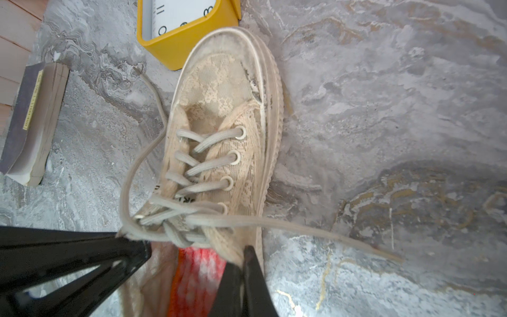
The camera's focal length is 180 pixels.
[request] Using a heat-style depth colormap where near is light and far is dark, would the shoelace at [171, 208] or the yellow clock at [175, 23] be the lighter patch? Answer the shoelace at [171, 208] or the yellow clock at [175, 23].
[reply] The shoelace
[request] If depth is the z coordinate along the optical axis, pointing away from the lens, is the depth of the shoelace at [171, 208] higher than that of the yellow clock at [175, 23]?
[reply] No
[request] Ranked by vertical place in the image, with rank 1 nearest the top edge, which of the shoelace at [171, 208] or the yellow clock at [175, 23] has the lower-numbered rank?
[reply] The yellow clock
